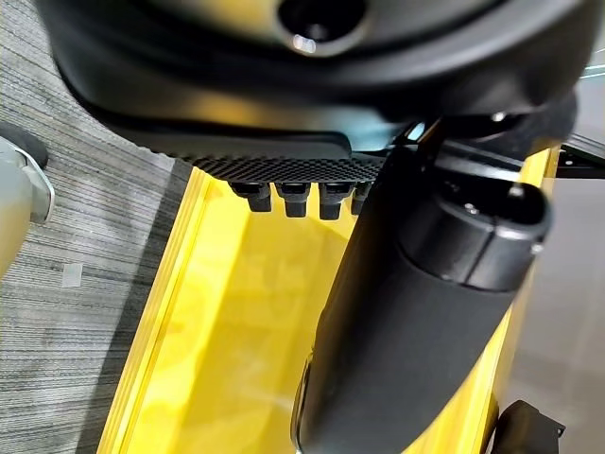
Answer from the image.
How far away from the viewer does point x=369, y=110 sit? I need it in cm. Round it.
5
Is point x=147, y=343 or point x=123, y=190 the nearer one?
point x=147, y=343
Which has more distance from the camera: point x=77, y=294 or point x=480, y=332?
point x=77, y=294
Can you estimate how far point x=369, y=110 is from point x=123, y=190? I need it in cm. Round it.
55
Quick one: depth of point x=243, y=282? I need it in cm. Round it.
45
Kindly provide the distance between point x=243, y=282 and point x=480, y=332. I need it in cm. Round it.
43
How far away does point x=42, y=410 sit from the point where this was shot? I need it in cm. Round it.
46
What's the straight distance from point x=77, y=294 over to point x=42, y=410? I need it in cm. Round it.
20
